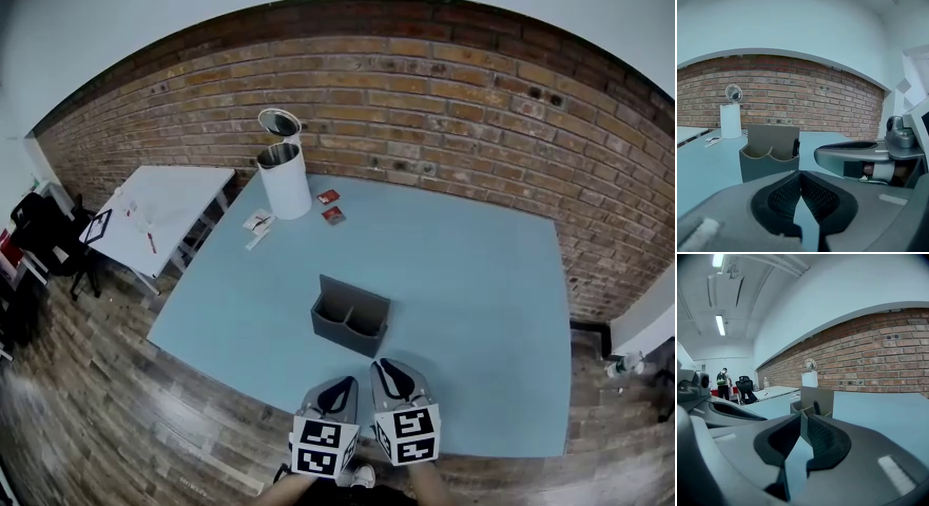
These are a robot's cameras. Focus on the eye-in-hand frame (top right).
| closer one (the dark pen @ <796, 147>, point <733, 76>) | The dark pen @ <796, 147>. |
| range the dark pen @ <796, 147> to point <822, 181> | 13 cm. |
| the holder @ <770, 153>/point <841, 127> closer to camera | The holder @ <770, 153>. |
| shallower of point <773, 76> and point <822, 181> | Point <822, 181>. |
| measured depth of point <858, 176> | 7 cm. |
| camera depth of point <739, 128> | 50 cm. |
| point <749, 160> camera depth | 19 cm. |
